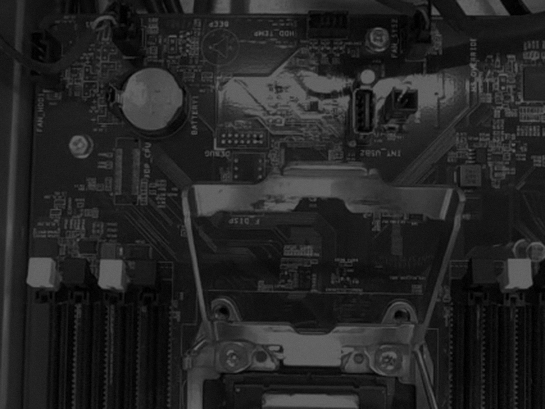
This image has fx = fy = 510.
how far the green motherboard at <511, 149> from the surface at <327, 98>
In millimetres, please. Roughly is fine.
60 millimetres

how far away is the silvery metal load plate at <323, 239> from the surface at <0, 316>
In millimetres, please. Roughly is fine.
101 millimetres

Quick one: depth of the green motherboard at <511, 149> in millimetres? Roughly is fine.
161 millimetres

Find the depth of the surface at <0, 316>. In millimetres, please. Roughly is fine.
152 millimetres

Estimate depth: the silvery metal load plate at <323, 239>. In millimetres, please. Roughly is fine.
160 millimetres

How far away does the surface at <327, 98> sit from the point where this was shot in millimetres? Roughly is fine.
164 millimetres

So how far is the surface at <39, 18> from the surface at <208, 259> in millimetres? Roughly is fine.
97 millimetres

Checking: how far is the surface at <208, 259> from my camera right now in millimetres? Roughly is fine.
161 millimetres

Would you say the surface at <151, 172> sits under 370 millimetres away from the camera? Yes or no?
yes

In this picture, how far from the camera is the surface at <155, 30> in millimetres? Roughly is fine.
169 millimetres

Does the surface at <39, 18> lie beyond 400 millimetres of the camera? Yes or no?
no

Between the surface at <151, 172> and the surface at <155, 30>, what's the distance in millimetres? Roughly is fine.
47 millimetres

